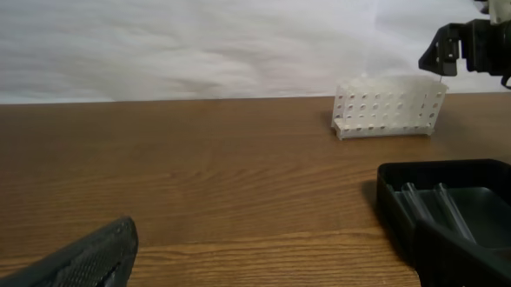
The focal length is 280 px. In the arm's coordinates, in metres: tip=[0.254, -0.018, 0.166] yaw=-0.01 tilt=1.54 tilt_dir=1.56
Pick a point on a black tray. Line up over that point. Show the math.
Black tray: at (507, 208)
Where the gripper would land: below the picture
Gap right in the picture: about 0.285 m
Gap up in the picture: about 0.213 m
Picture right, in the arm's axes = (cos(yaw), sin(yaw)) = (cos(-0.01), sin(-0.01)) = (1.000, -0.010)
Picture up, in the arm's axes = (-sin(yaw), cos(yaw)) = (0.010, 1.000)
Move = gap right * picture right + gap up * picture up = 0.285 * (1.000, -0.010) + 0.213 * (0.010, 1.000) = (0.287, 0.210) m
Goal = tip + move = (0.254, -0.018) + (0.287, 0.210) = (0.541, 0.192) m
Length of the move = sqrt(0.287^2 + 0.210^2) = 0.356 m
Lined up before the move (within 0.02 m)? 0.356 >= 0.02, so no
